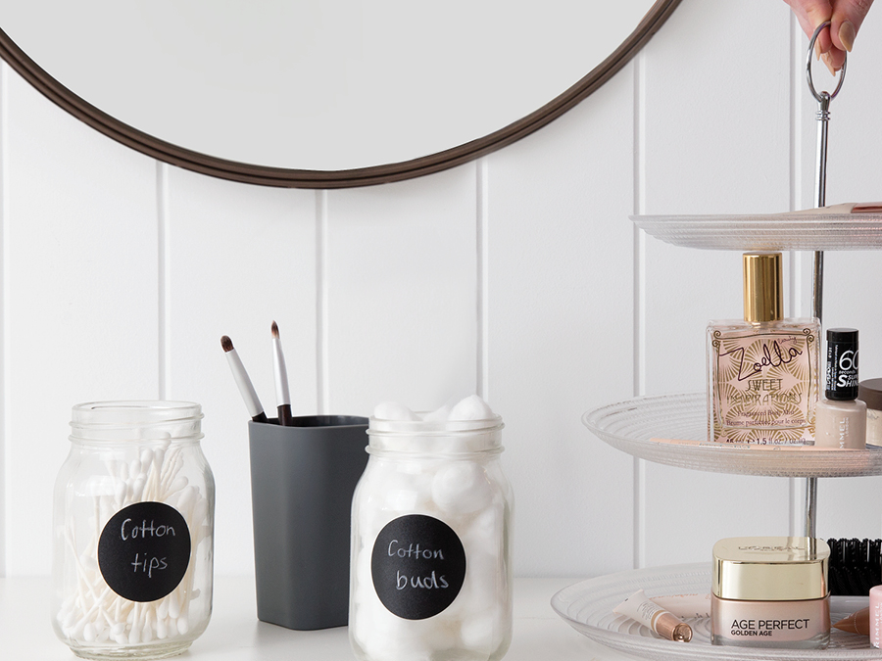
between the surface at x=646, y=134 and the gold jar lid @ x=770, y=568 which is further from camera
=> It's the surface at x=646, y=134.
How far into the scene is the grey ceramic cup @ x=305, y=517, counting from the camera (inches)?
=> That's 30.8 in.
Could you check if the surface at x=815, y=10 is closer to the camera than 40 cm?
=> No
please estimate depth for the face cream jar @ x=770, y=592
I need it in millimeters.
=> Maybe 700 mm.
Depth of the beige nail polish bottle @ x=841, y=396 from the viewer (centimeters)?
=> I'd say 69.9 cm.
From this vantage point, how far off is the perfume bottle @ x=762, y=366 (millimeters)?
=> 735 mm.
